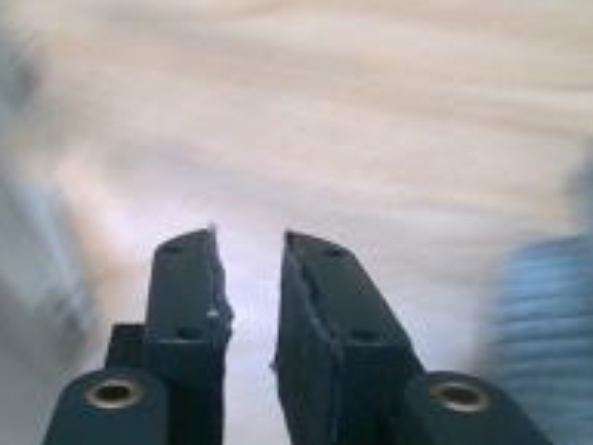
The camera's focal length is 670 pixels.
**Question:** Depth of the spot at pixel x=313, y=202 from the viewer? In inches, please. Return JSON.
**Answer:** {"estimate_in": 6.6}

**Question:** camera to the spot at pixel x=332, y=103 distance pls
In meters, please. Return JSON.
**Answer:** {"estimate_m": 0.185}

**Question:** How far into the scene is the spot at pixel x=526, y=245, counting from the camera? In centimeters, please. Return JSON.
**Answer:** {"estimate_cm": 15.6}

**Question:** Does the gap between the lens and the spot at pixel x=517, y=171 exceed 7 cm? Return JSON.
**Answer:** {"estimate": true}

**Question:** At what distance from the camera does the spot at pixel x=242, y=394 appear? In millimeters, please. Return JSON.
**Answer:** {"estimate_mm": 138}

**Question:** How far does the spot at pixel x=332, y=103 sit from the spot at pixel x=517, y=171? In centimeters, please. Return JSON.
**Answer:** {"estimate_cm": 4.9}

